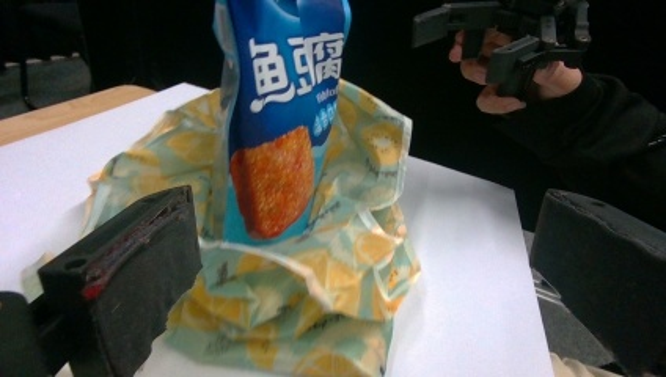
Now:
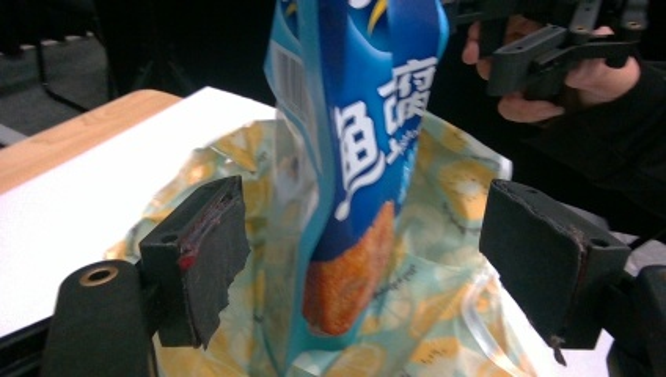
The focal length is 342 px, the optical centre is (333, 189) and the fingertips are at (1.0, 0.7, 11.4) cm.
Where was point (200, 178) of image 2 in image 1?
[169, 131]
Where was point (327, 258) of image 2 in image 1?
[248, 145]
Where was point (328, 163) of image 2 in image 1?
[242, 69]
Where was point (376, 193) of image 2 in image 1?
[288, 111]
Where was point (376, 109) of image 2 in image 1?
[286, 52]
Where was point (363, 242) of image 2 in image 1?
[280, 144]
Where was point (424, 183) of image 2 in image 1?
[354, 146]
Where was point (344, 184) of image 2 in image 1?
[258, 92]
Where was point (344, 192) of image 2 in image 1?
[258, 96]
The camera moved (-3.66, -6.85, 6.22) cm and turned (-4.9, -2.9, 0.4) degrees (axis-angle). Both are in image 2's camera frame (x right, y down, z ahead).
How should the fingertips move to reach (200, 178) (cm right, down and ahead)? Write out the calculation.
In image 1: (169, 131)
Lens distortion: small
With the camera's turn undone = (169, 131) rotated by (4.9, 2.9, -0.4) degrees = (187, 103)
Parallax in y = 103 − 178 = -75 px
Pixels from centre = 103 − 189 = -86 px
Depth = (focal length × move down − pixels from centre × move ahead) / parallax = (342 × (-6.85) − (-86) × 6.22) / (-75) = (-2342.7 − (-534.92)) / (-75) = -1807.78 / (-75) = 24.1 cm
Right of the camera = (x − centre x) × depth / focal length = (200 − 333) × 24.1 / 342 = -9.4 cm
Down from the camera = (y − centre y) × depth / focal length = (178 − 189) × 24.1 / 342 = -0.8 cm
Offset = (right, down, depth) − fingertips = (-9.4, -0.8, 24.1) − (1.0, 0.7, 11.4) = (-10.4, -1.5, 12.7) cm
Between the fingers? no
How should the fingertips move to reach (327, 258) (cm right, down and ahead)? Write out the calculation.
In image 1: (248, 145)
Lens distortion: small
With the camera's turn undone = (248, 145) rotated by (4.9, 2.9, -0.4) degrees = (265, 116)
Parallax in y = 116 − 258 = -142 px
Pixels from centre = 116 − 189 = -73 px
Depth = (focal length × move down − pixels from centre × move ahead) / parallax = (342 × (-6.85) − (-73) × 6.22) / (-142) = (-2342.7 − (-454.06)) / (-142) = -1888.64 / (-142) = 13.3 cm
Right of the camera = (x − centre x) × depth / focal length = (327 − 333) × 13.3 / 342 = -0.2 cm
Down from the camera = (y − centre y) × depth / focal length = (258 − 189) × 13.3 / 342 = 2.7 cm
Offset = (right, down, depth) − fingertips = (-0.2, 2.7, 13.3) − (1.0, 0.7, 11.4) = (-1.2, 2.0, 1.9) cm
Between the fingers? no
